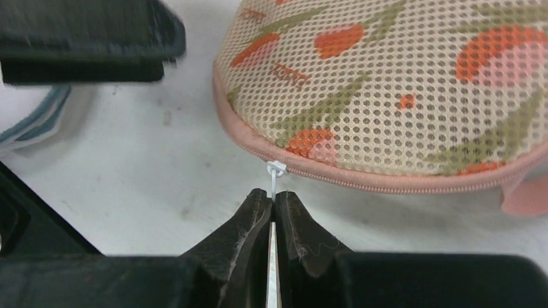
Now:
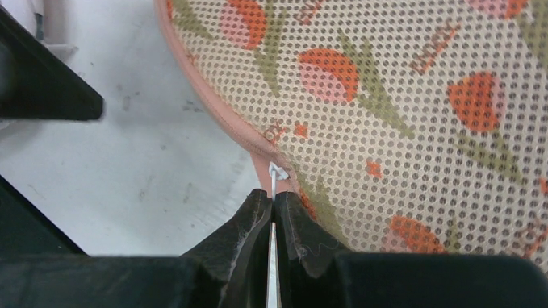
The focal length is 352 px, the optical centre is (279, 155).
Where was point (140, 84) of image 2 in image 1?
[182, 99]
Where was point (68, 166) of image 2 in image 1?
[104, 182]
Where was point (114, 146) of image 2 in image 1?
[154, 162]
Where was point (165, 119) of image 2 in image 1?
[208, 136]
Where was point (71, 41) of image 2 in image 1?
hidden
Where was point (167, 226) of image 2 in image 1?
hidden
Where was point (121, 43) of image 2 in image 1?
hidden
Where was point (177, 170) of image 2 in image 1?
[223, 188]
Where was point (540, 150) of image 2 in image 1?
out of view
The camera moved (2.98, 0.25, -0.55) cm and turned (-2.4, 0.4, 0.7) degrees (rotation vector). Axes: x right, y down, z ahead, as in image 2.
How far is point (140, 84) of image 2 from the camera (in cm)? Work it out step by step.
Match in image 1: (182, 99)
Lens distortion: small
Without the rotation = (182, 99) rotated by (2.4, -0.4, -0.7) degrees = (178, 85)
Disparity in x = 178 - 140 = 38 px
Pixels from centre = 178 - 279 = -101 px
Depth = (focal length · move right - pixels from centre · move ahead) / disparity = (352 · 2.98 - (-101) · (-0.55)) / 38 = (1048.96 - 55.55) / 38 = 993.41 / 38 = 26.1 cm
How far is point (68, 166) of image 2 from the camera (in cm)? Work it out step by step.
Match in image 1: (104, 182)
Lens distortion: small
Without the rotation = (104, 182) rotated by (2.4, -0.4, -0.7) degrees = (102, 169)
Disparity in x = 102 - 68 = 34 px
Pixels from centre = 102 - 279 = -177 px
Depth = (focal length · move right - pixels from centre · move ahead) / disparity = (352 · 2.98 - (-177) · (-0.55)) / 34 = (1048.96 - 97.35) / 34 = 951.61 / 34 = 28.0 cm
